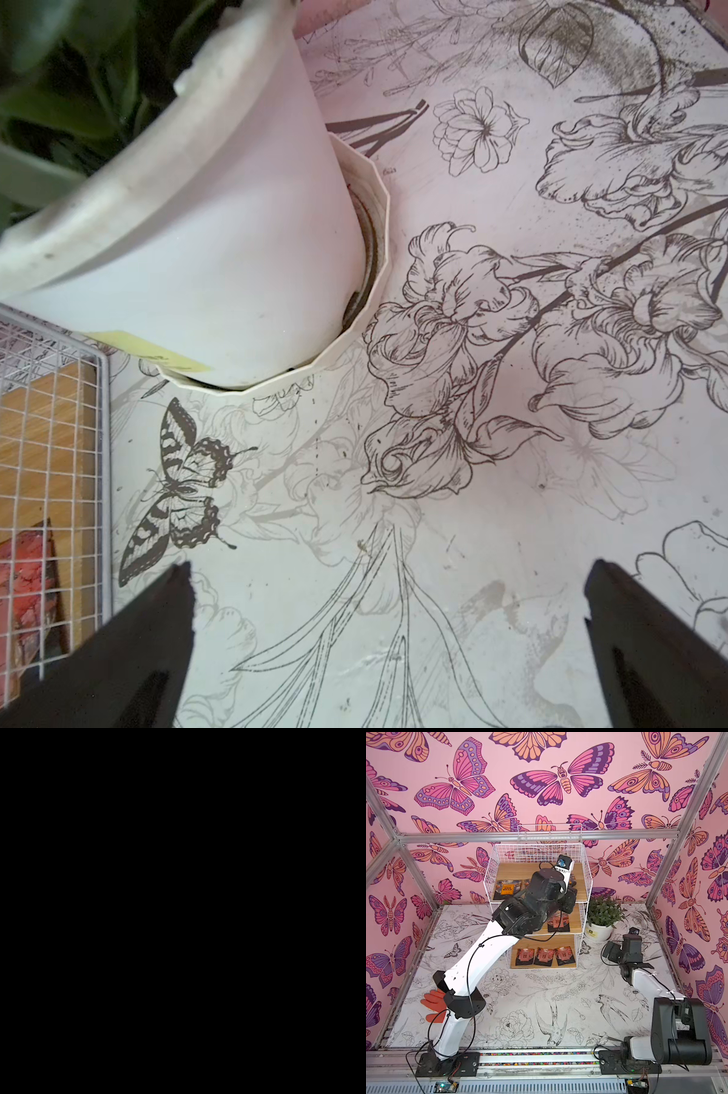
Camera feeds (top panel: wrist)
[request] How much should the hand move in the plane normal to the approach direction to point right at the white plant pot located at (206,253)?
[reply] 5.8 centimeters left / 5.8 centimeters up
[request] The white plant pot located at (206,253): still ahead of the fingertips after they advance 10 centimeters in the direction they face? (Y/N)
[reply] N
